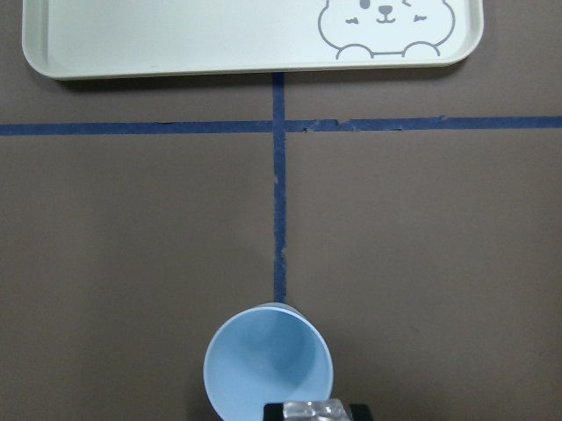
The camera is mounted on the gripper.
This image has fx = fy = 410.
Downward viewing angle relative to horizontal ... 86°
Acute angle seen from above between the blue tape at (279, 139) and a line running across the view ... 90°
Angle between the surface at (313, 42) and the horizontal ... 2°
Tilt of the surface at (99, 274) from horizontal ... 0°
